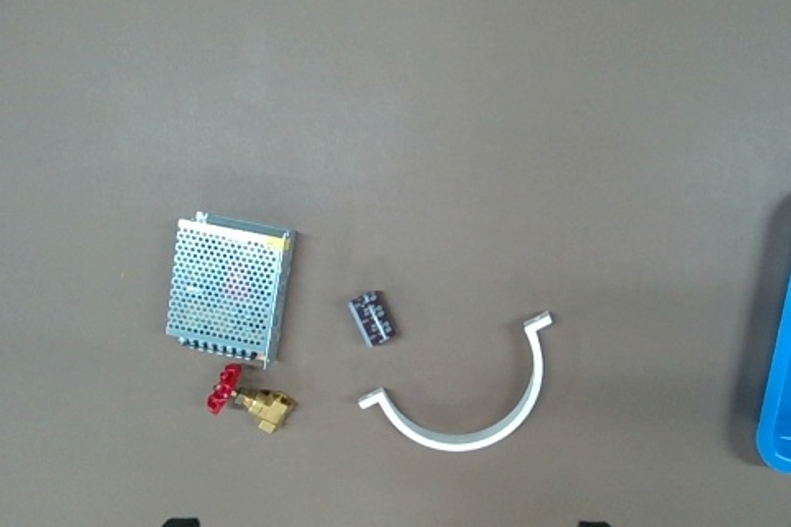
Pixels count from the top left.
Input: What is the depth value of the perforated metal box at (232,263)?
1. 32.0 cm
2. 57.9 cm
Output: 2
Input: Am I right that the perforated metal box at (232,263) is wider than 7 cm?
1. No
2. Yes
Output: 2
